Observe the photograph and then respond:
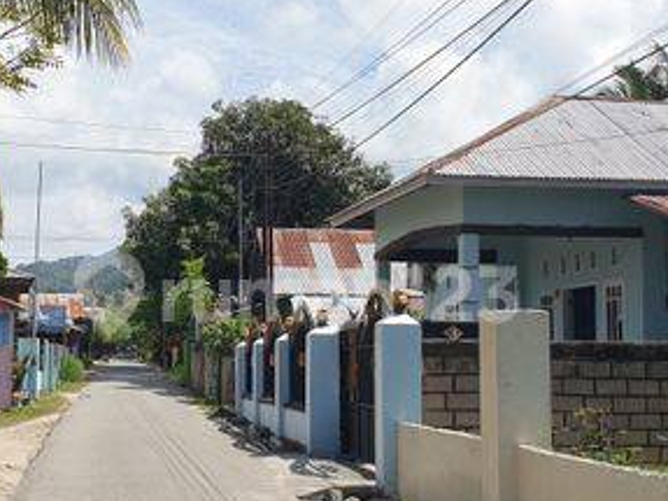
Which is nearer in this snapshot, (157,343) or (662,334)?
(662,334)

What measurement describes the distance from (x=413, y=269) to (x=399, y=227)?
13.0 m

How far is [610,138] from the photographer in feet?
65.2

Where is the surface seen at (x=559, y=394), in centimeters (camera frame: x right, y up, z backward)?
(237, -152, -1247)

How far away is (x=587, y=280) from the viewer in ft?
65.3

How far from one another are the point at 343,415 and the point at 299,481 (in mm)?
2469

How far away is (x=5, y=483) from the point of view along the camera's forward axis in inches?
602

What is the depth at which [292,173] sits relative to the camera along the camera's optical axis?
165 ft

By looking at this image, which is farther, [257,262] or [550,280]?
[257,262]

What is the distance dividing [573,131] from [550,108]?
54.6 inches

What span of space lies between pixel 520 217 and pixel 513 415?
8963 mm

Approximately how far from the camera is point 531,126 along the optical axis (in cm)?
2000

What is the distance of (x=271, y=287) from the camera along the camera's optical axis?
37374 mm

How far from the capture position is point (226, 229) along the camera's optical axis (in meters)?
51.7

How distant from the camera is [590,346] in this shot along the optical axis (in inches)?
494

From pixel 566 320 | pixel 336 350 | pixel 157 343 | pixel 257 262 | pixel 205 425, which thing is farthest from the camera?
pixel 157 343

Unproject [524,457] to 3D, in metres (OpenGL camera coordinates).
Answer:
(1.43, -1.56, -8.88)

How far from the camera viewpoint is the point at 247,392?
85.4 feet

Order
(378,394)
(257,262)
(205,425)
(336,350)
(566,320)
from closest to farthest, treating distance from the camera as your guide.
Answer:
(378,394), (336,350), (566,320), (205,425), (257,262)

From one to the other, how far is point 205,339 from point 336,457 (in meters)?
22.1

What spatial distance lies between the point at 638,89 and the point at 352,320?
69.7 feet

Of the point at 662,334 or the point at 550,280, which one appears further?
the point at 550,280

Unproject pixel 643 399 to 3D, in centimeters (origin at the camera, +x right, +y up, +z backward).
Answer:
(329, -159, -1263)
